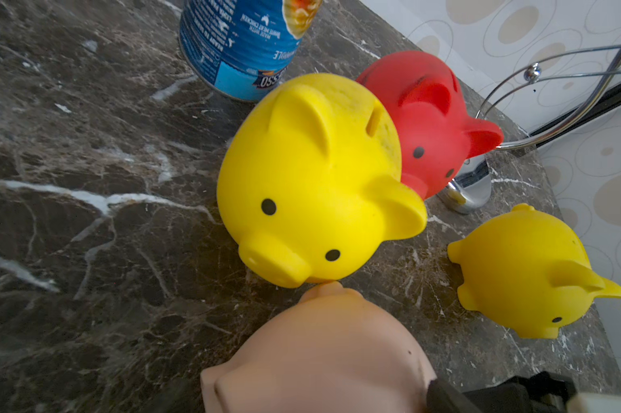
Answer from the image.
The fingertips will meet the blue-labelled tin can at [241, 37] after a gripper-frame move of 43 mm left, 120 mm up and 153 mm forward.
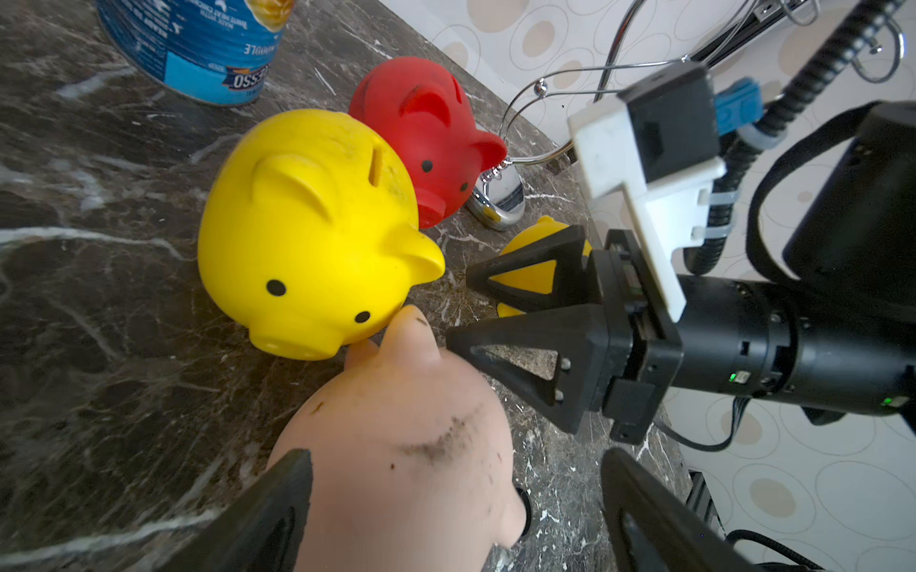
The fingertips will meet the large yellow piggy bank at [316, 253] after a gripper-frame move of 52 mm left, 43 mm up and 52 mm forward.
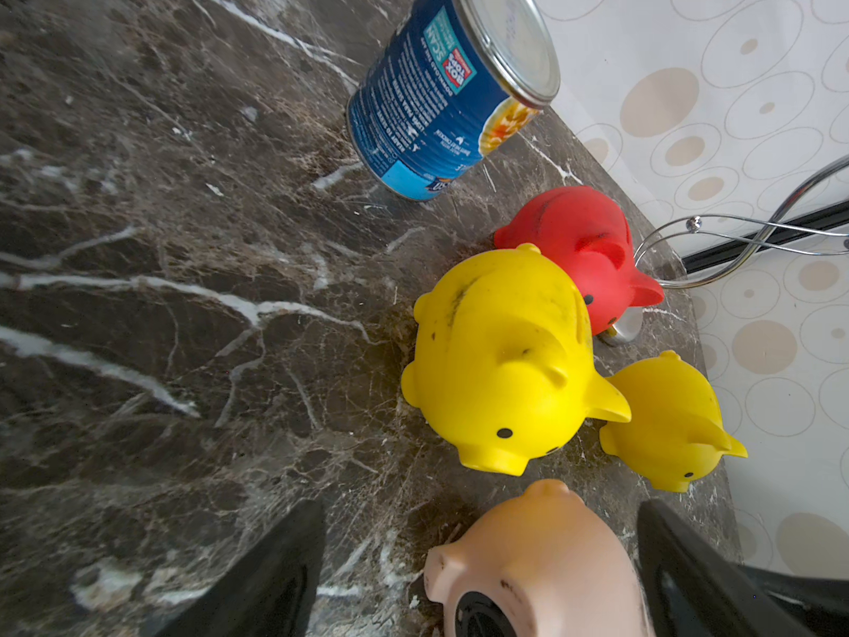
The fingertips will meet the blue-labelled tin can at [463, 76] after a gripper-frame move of 7 mm left, 109 mm up and 148 mm forward.
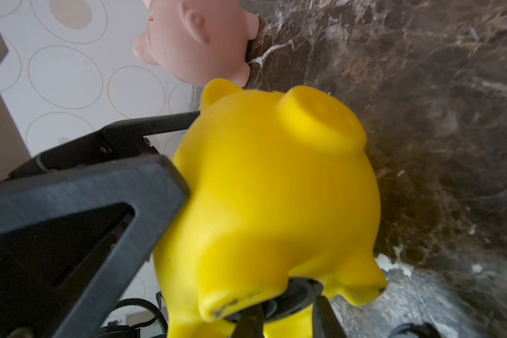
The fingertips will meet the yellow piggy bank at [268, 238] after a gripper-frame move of 6 mm left, 38 mm up and 6 mm back.
